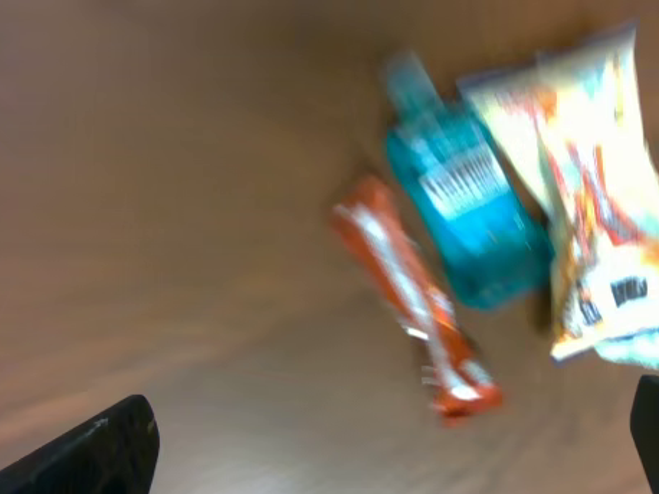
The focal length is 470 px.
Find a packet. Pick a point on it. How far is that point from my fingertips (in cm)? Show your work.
Where the fingertips would meet: pixel (381, 428), depth ≈ 9.5 cm
Packet: pixel (366, 216), depth ≈ 35.6 cm
Ahead = object depth − fingertip depth = 35.6 − 9.5 = 26.1 cm
Right of the fingertips ≈ -1.2 cm
Down from the fingertips ≈ -6.6 cm
Total distance = √(ahead² + right² + down²) = √(26.1² + (-1.2)² + (-6.6)²) = 26.9 cm
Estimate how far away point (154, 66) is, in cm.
35.8
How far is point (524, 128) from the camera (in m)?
0.376
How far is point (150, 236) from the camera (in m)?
0.342
